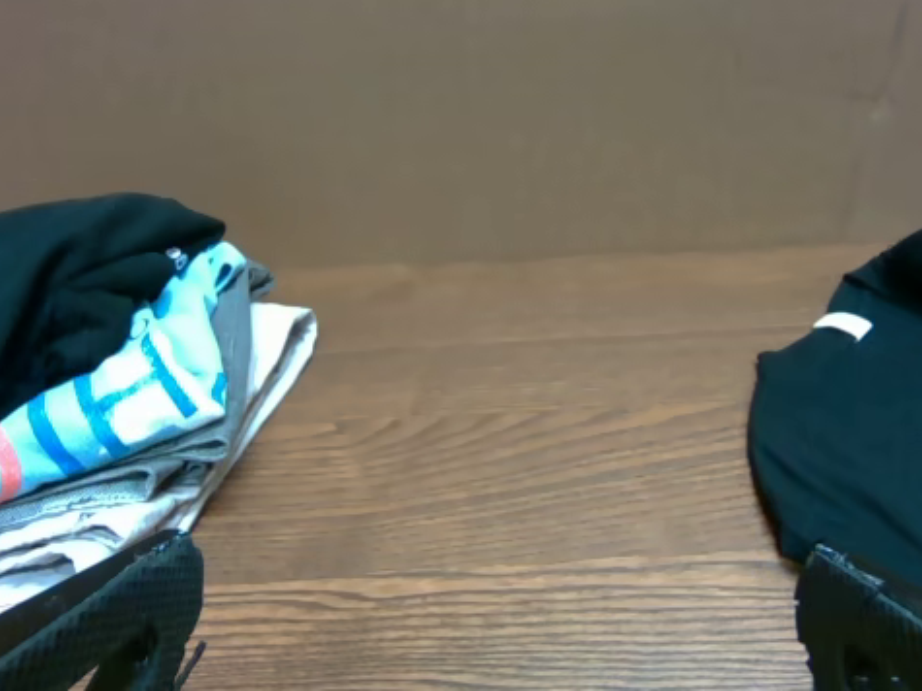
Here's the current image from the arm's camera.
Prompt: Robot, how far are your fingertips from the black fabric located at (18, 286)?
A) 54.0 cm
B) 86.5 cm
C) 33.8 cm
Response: C

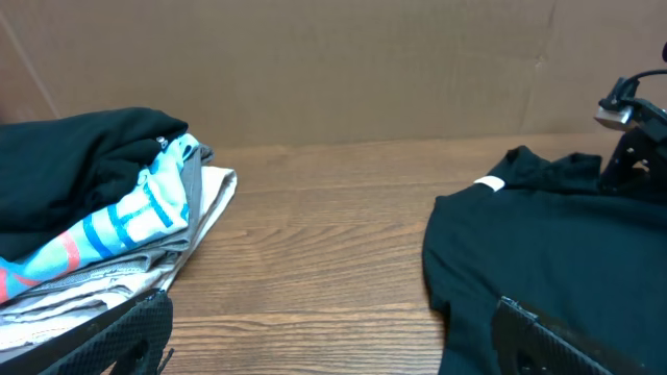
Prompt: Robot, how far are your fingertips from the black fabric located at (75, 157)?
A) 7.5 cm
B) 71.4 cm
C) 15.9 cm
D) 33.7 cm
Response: D

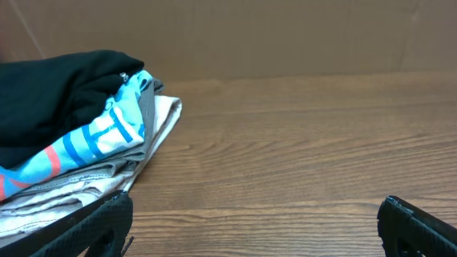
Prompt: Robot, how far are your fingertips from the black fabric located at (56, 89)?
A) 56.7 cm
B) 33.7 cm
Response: B

